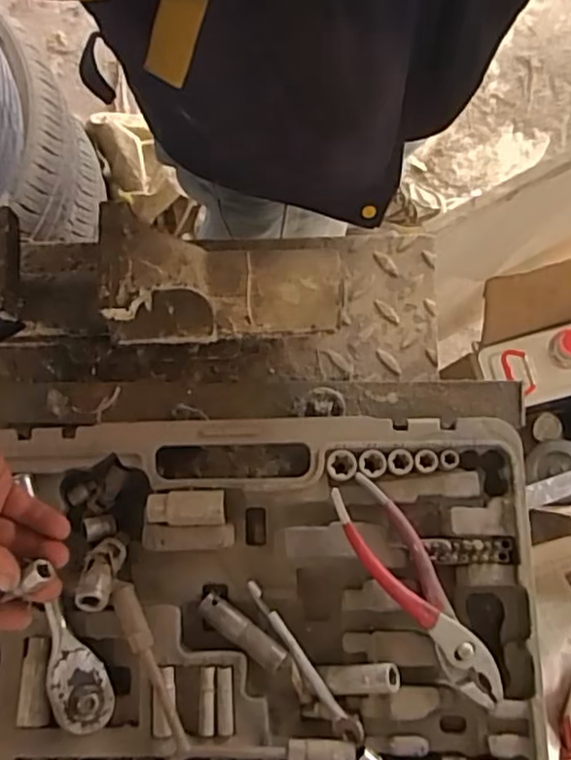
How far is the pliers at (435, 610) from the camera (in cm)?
50.3
